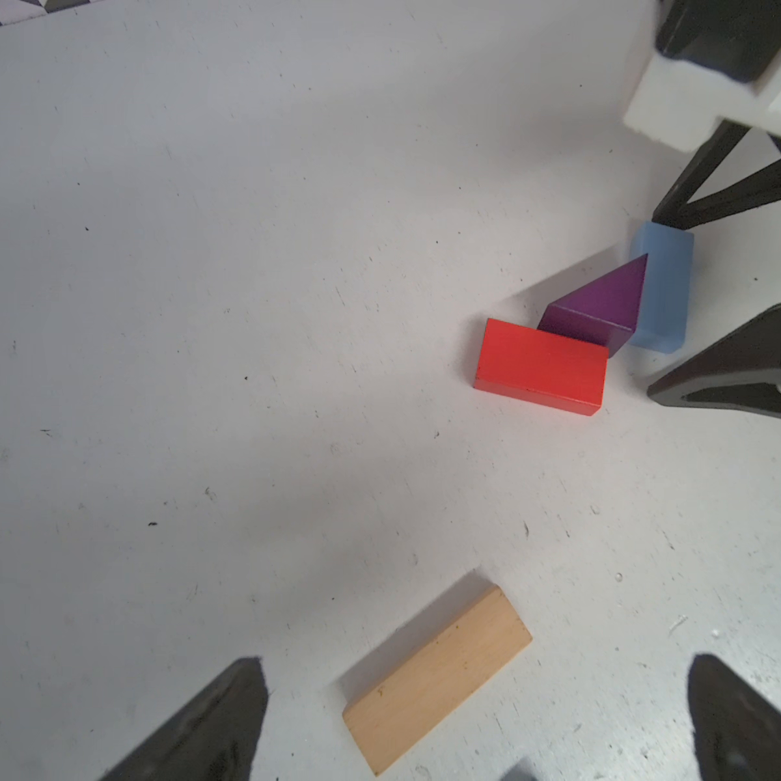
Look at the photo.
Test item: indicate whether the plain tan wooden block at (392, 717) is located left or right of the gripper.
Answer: Left.
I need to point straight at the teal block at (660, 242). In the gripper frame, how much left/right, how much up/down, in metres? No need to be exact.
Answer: 0.11m right; 0.06m up.
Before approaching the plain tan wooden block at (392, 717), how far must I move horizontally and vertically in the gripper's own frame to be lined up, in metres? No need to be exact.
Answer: 0.02m left; 0.08m down.
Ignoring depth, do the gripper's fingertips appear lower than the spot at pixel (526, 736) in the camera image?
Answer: No.
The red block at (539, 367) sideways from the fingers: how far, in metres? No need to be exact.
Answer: 0.05m right.
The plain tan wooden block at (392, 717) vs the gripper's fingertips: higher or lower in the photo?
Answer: Lower.
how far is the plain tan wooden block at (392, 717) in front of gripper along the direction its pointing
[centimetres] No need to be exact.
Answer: 4cm.
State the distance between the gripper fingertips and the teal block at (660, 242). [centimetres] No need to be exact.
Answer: 21cm.
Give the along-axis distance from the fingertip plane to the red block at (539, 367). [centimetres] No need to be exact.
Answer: 12cm.
